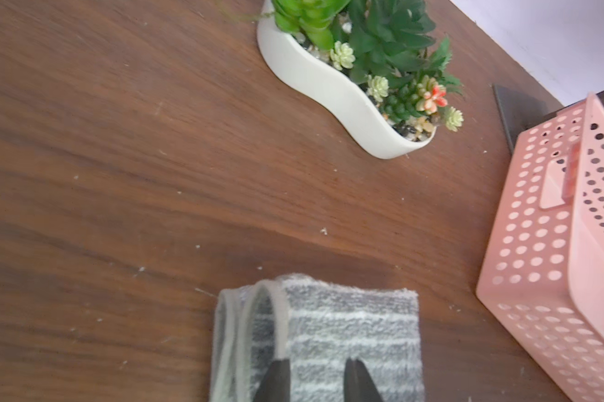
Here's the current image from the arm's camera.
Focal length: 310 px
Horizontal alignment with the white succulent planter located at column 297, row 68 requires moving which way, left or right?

left

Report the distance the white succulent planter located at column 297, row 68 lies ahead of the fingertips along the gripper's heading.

17.0cm

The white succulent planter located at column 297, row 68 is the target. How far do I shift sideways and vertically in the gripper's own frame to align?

left by 1.2cm; up by 6.1cm

